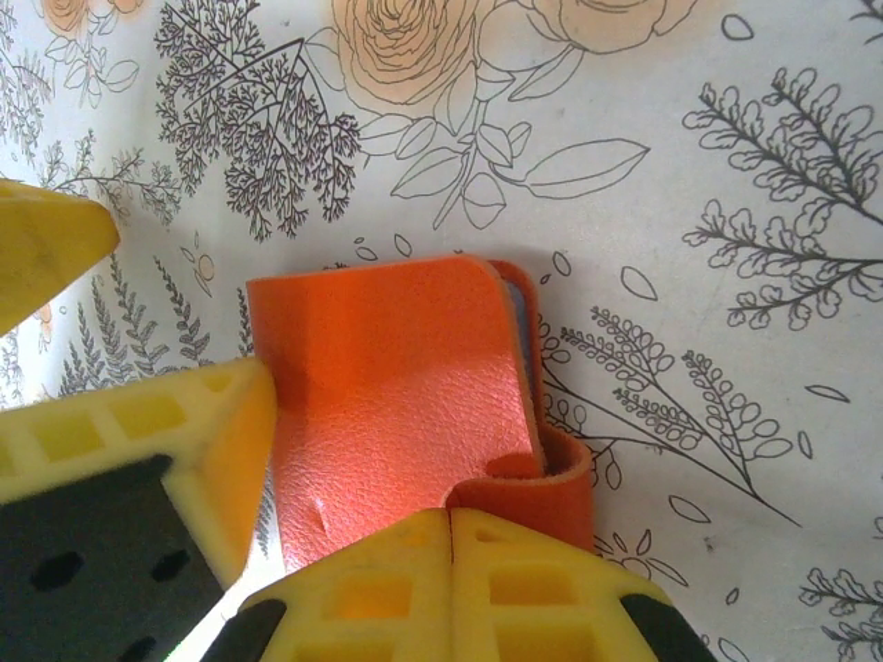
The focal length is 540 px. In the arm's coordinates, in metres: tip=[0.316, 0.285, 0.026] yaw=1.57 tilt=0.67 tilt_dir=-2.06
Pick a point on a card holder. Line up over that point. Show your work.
Card holder: at (393, 393)
Where the gripper would land: (498, 500)
Gap right in the image ≈ -0.014 m
Gap up in the image ≈ 0.022 m
Image right, in the arm's axes = (cos(yaw), sin(yaw)) = (cos(1.57), sin(1.57)) = (0.001, 1.000)
Image up, in the arm's axes = (-sin(yaw), cos(yaw)) = (-1.000, 0.001)
Move = gap right × image right + gap up × image up = -0.014 × (0.001, 1.000) + 0.022 × (-1.000, 0.001) = (-0.022, -0.014) m
New position = tip + move = (0.316, 0.285) + (-0.022, -0.014) = (0.294, 0.271) m
Distance to move = √((-0.022)² + (-0.014)²) = 0.026 m
Lined up before moving (within 0.02 m)? 0.026 ≥ 0.02, so no
